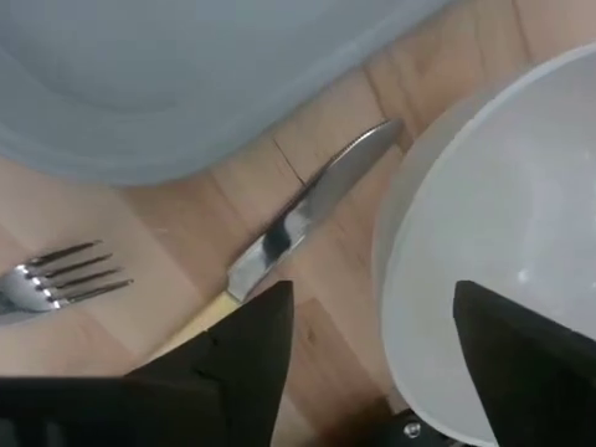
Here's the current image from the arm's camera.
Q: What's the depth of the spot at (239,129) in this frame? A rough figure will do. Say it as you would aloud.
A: fifteen centimetres
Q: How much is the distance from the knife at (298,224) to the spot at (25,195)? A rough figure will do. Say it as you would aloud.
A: eleven centimetres
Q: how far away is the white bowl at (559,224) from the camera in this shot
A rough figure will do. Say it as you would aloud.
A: eighteen centimetres
